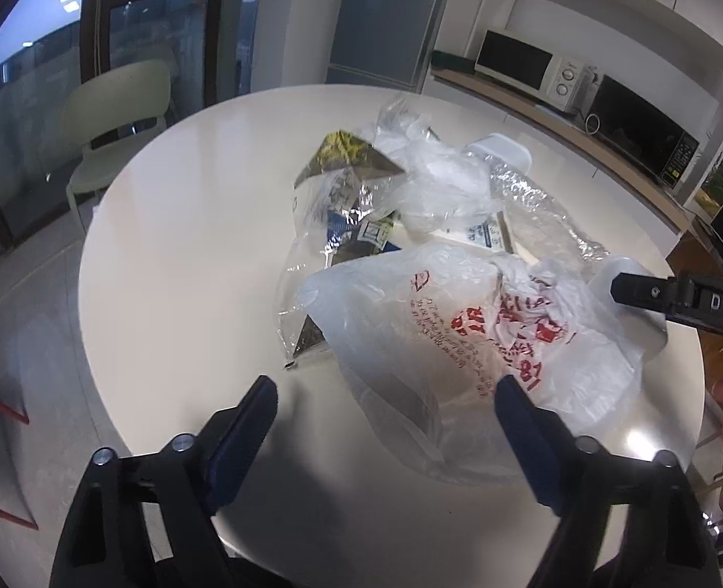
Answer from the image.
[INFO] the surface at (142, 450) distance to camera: 11 cm
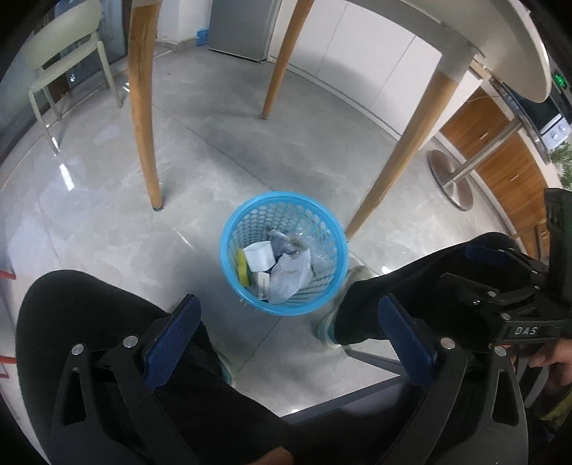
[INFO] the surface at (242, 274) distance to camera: 52 cm
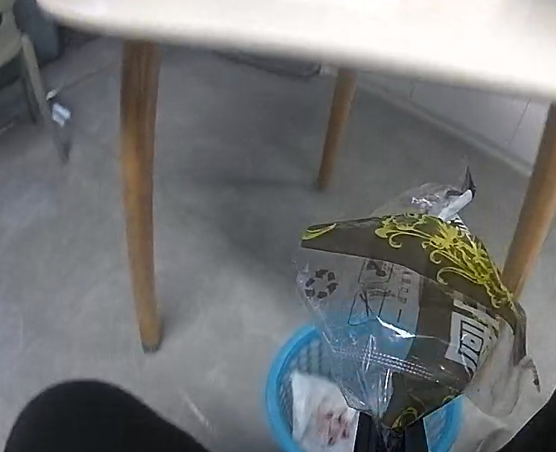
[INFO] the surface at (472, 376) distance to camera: 11 cm
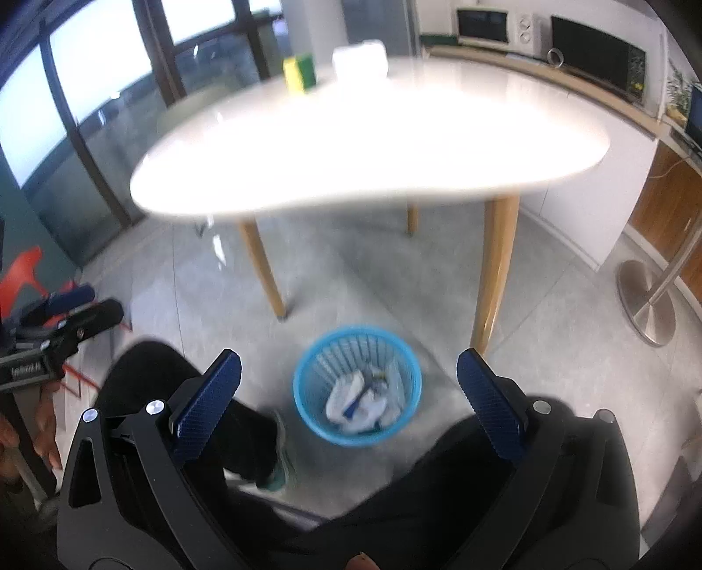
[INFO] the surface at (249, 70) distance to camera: 155 cm
